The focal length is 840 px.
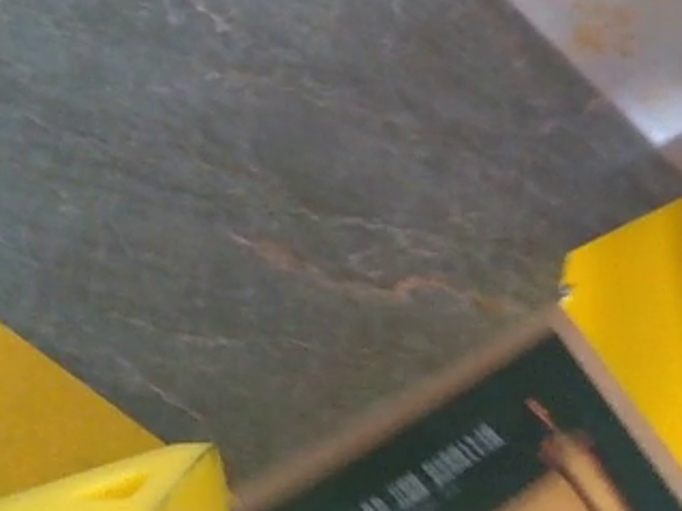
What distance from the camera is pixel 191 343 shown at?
0.360 metres

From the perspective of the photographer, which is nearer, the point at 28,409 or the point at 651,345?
the point at 28,409

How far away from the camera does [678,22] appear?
1.875 ft

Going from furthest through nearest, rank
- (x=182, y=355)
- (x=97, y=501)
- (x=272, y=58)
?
(x=272, y=58)
(x=182, y=355)
(x=97, y=501)

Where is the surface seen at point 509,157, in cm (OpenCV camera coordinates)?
(10.9, -6.3, 53.2)

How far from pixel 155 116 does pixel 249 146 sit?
0.047 meters

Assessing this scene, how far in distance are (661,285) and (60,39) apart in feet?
1.039

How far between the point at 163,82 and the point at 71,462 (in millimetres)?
175

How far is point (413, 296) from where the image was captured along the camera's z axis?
43.9 cm

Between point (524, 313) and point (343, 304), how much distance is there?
130 millimetres

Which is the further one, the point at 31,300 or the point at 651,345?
the point at 651,345

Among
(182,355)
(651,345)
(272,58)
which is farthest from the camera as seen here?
(272,58)

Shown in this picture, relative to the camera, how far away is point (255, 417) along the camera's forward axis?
1.196 ft

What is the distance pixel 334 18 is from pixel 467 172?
4.72 inches

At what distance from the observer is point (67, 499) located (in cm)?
8.3

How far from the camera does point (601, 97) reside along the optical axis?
24.78 inches

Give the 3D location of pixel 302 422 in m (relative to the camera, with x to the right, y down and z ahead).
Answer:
(-0.015, 0.071, 0.376)

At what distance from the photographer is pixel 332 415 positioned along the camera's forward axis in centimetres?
38.6

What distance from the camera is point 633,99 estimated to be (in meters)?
0.634

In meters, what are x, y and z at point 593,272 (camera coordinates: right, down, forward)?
(0.152, 0.011, 0.494)

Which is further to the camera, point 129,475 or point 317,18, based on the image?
point 317,18

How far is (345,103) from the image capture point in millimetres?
461

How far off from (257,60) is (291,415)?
0.180 m
